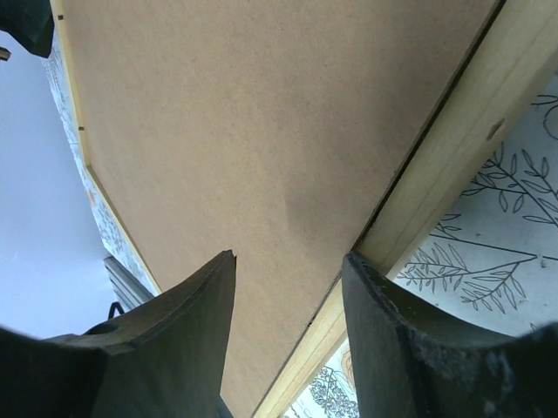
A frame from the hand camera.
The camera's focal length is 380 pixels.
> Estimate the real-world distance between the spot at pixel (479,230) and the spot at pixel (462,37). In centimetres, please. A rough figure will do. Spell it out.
Six centimetres
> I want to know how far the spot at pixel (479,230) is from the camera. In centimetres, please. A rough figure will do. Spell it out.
Twelve centimetres
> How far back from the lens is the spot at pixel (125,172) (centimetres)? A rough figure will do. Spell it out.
Thirty-nine centimetres
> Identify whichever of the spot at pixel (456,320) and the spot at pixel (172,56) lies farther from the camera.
The spot at pixel (172,56)
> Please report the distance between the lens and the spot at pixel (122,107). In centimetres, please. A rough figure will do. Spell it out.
Thirty-three centimetres
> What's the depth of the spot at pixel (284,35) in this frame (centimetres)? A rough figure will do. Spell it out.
Fifteen centimetres
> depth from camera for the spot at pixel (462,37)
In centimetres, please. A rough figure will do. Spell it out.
Ten centimetres
